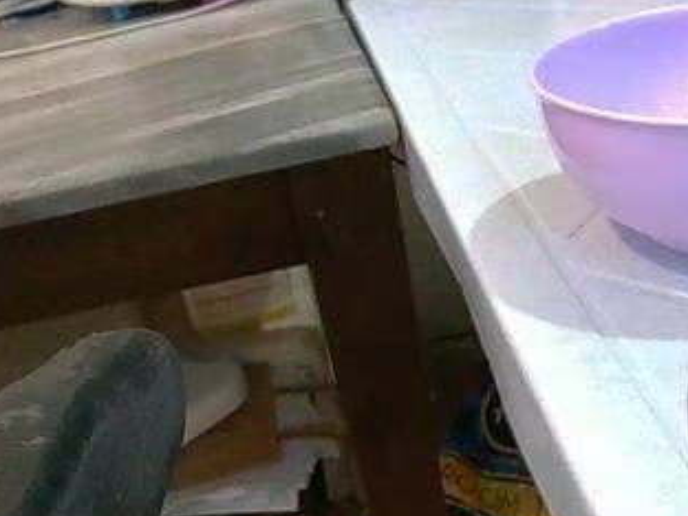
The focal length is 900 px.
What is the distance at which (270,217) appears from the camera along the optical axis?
1.744ft

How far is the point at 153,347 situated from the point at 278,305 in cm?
101.0

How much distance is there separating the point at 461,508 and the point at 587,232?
0.641 m

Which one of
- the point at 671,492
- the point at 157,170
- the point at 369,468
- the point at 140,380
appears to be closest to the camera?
the point at 140,380

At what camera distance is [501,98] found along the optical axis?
0.494m

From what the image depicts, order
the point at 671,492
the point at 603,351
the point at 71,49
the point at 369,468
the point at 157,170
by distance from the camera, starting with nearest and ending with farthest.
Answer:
the point at 671,492
the point at 603,351
the point at 157,170
the point at 369,468
the point at 71,49

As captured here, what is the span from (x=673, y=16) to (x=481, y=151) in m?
0.106

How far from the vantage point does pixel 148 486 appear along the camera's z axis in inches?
3.57

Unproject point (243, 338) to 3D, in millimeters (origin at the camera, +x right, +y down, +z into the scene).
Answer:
(-119, 98, 1085)

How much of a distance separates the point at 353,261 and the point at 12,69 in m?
0.368

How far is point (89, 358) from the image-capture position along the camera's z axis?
8.7 cm

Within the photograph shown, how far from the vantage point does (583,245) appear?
332mm

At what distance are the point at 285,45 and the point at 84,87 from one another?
14.7 cm

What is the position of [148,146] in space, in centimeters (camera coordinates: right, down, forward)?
(-11.0, -6.3, 52.4)

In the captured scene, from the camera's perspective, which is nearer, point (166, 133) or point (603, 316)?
point (603, 316)

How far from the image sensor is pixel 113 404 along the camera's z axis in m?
0.080

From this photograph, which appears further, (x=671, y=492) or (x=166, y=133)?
(x=166, y=133)

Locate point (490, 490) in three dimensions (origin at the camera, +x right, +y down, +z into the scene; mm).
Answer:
(152, 240, 907)

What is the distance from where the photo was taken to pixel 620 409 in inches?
9.62

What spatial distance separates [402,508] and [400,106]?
32.6cm

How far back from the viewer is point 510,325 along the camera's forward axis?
29.6 cm

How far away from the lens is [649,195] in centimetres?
27.9

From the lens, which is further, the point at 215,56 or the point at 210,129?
the point at 215,56
